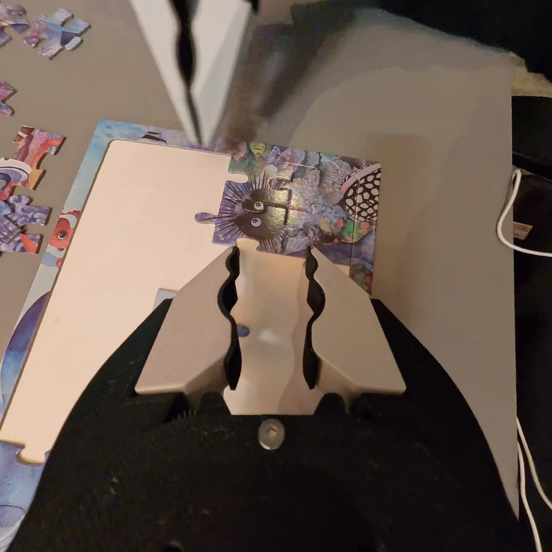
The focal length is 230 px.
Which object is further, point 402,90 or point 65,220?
point 402,90

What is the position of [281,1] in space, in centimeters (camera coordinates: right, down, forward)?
(0.5, -24.6, 20.8)

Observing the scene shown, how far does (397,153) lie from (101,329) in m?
0.239

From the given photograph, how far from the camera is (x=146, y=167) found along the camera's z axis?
0.170 metres

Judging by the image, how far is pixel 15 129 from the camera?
17.6 cm

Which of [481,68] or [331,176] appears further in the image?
[481,68]

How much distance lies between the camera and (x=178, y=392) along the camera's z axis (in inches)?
2.44

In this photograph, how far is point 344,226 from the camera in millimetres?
162

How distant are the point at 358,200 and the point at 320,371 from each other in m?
0.135

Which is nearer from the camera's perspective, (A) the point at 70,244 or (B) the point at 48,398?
(B) the point at 48,398

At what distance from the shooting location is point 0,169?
16.8cm

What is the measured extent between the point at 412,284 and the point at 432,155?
10.2 centimetres

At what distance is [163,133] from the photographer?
0.579 feet

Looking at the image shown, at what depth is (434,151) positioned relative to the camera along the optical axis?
0.176 metres

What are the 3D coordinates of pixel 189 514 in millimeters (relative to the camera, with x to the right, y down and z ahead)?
(-15, 41, 40)

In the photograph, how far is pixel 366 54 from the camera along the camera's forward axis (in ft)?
0.641
